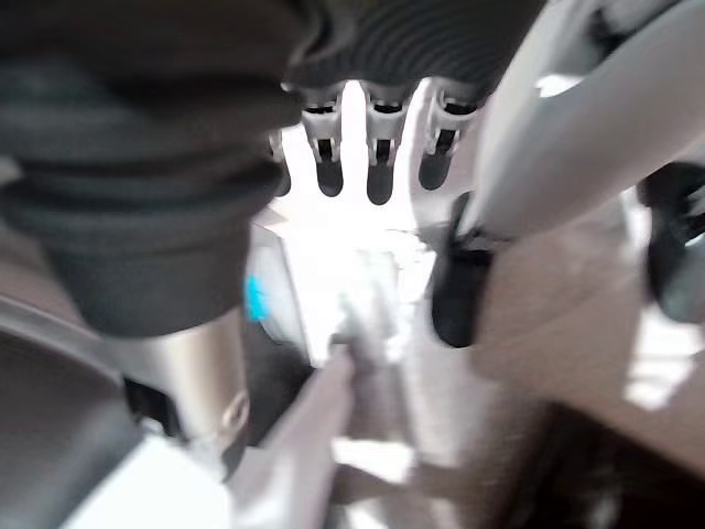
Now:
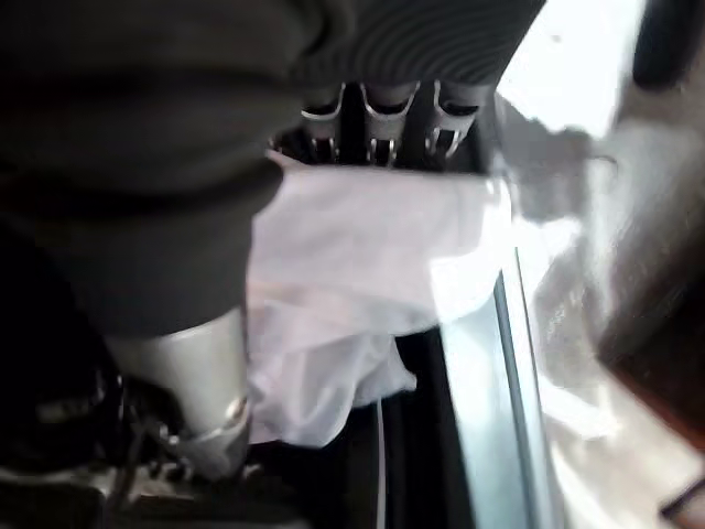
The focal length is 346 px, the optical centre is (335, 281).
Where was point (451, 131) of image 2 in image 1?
on the gripper
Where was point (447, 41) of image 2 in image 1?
on the gripper
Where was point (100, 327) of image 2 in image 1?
on the gripper
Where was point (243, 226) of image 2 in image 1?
on the gripper
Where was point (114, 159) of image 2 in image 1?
on the gripper
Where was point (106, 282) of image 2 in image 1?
on the gripper
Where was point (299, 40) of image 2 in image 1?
on the gripper
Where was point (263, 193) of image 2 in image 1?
on the gripper
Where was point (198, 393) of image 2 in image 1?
on the gripper
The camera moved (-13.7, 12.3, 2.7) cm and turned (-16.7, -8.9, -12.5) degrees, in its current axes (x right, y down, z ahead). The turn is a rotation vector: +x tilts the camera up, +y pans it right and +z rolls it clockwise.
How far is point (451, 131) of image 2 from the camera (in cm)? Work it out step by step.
In image 1: it moves with the camera, so can't triangulate
Depth ~ 11.7 cm
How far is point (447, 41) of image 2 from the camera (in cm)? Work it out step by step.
In image 1: it moves with the camera, so can't triangulate
Depth ~ 6.5 cm
